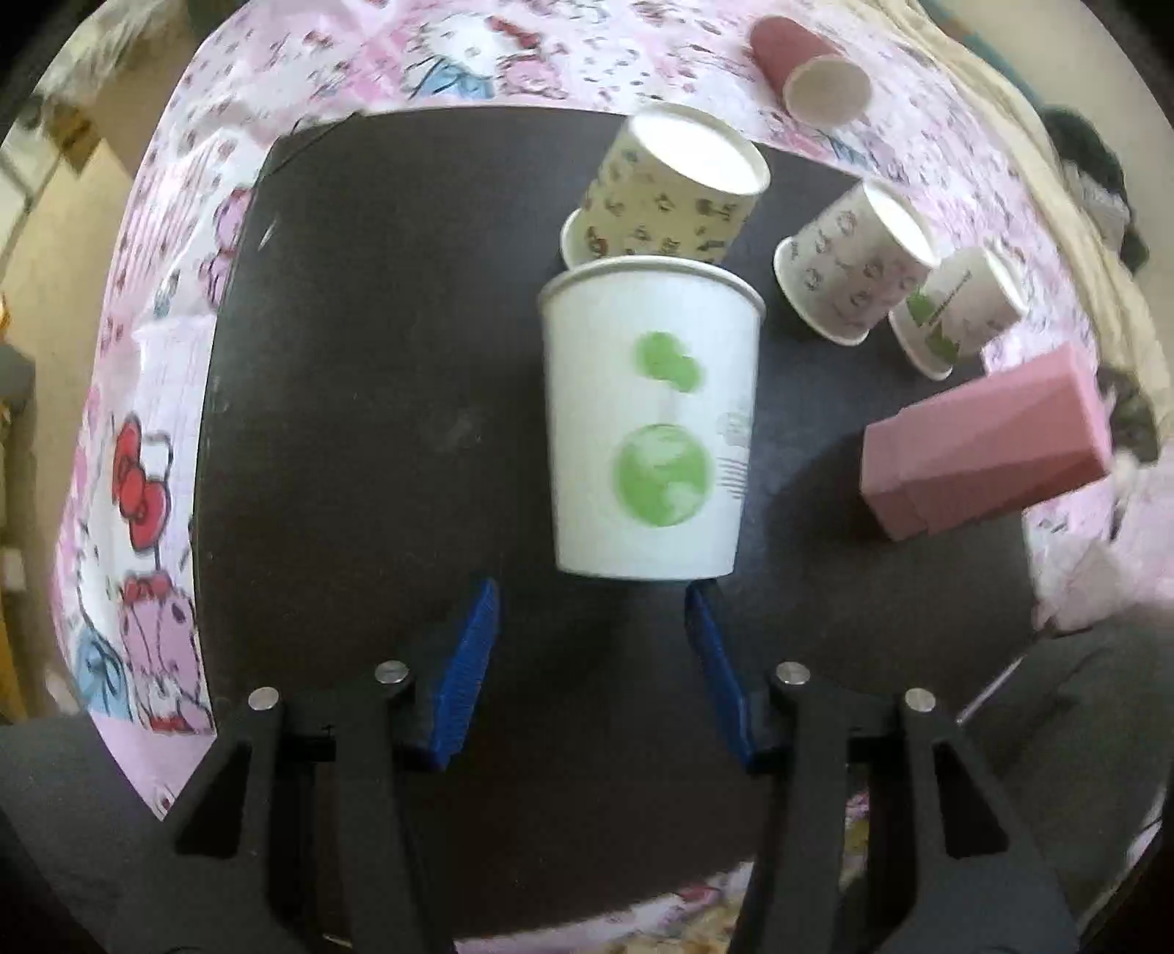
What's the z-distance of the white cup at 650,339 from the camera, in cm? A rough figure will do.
10 centimetres
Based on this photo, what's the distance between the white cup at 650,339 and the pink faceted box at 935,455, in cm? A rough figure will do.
14 centimetres
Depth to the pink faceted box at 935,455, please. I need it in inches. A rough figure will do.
6 inches
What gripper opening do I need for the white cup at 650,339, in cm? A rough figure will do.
5 centimetres
